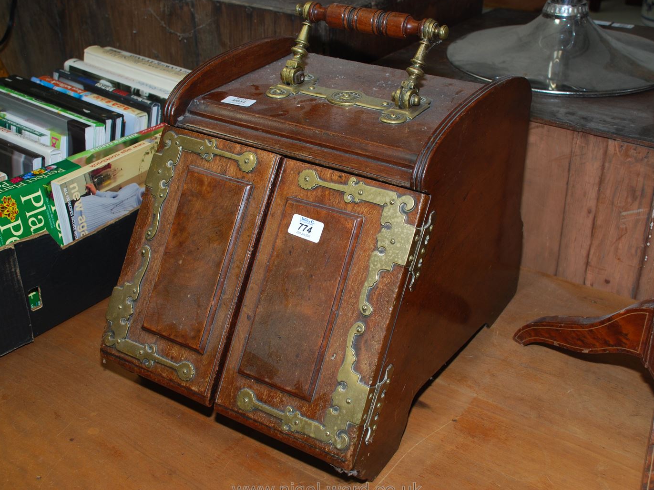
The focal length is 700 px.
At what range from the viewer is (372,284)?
98 centimetres

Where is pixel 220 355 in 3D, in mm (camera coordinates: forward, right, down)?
(1068, -162, 168)

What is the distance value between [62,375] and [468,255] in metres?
0.75

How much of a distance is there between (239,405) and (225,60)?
602mm

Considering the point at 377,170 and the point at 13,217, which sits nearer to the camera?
the point at 377,170

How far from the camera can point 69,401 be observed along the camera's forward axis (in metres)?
1.20

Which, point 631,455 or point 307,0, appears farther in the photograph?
point 307,0

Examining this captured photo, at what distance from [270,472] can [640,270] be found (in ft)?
2.78

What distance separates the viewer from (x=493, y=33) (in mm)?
1792

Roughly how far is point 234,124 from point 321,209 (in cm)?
22

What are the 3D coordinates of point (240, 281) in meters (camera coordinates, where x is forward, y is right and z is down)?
(1.07, -0.13, 0.06)

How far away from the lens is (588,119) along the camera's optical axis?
1.39 metres

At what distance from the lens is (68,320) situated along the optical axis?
141 cm

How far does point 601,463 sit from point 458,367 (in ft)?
0.97

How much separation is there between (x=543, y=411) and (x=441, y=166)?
491 millimetres

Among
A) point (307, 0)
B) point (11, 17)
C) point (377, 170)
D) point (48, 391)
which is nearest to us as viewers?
point (377, 170)

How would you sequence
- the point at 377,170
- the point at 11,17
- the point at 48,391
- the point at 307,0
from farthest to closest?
the point at 11,17
the point at 307,0
the point at 48,391
the point at 377,170

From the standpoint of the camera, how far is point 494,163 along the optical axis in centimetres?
115

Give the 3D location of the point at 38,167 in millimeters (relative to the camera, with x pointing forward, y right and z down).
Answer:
(1380, -568, -152)

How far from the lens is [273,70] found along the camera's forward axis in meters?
1.31

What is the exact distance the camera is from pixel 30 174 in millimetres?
1293

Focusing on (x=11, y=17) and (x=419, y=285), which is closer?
(x=419, y=285)

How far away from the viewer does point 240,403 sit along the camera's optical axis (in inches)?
41.1
